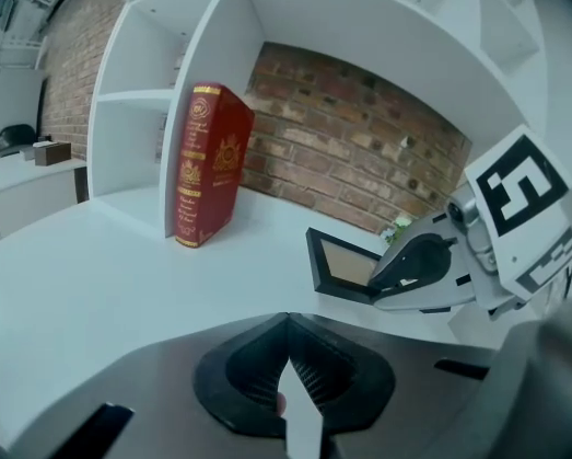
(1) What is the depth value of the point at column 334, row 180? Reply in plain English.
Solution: In this image, the depth of the point at column 334, row 180 is roughly 49.5 cm.
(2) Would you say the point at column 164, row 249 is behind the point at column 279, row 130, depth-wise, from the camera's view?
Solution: No.
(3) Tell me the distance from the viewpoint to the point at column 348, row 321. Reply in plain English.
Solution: In this image, the depth of the point at column 348, row 321 is roughly 24.3 cm.
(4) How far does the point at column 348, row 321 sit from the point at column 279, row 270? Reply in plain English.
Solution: In the real scene, the point at column 279, row 270 and the point at column 348, row 321 are separated by 15.6 cm, point to point.
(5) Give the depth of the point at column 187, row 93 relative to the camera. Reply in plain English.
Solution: The point at column 187, row 93 appears at a camera distance of 19.1 cm.
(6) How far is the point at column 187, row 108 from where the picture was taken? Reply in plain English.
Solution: The point at column 187, row 108 sits 20.4 cm from the camera.
